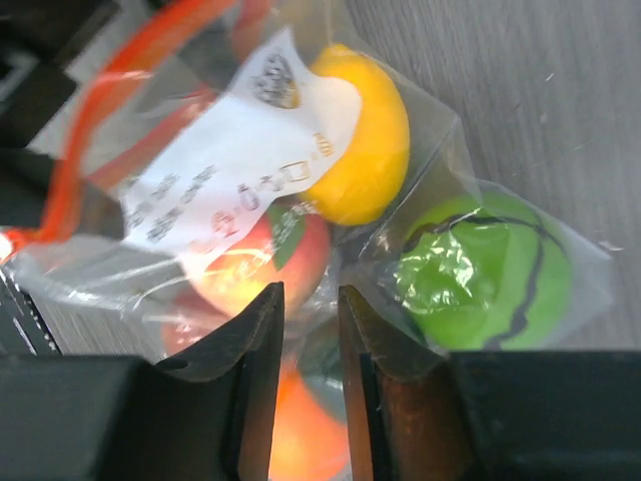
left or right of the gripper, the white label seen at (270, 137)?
left

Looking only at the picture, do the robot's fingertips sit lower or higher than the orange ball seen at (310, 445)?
higher

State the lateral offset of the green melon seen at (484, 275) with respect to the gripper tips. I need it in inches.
3.0 in to the right

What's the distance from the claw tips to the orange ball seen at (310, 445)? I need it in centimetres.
10.5 cm

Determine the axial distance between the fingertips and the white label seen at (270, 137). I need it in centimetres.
4.7 cm

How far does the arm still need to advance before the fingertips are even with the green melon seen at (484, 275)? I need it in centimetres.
1.8 cm

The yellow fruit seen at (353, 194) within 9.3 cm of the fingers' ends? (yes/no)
yes

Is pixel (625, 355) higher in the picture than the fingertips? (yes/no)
no

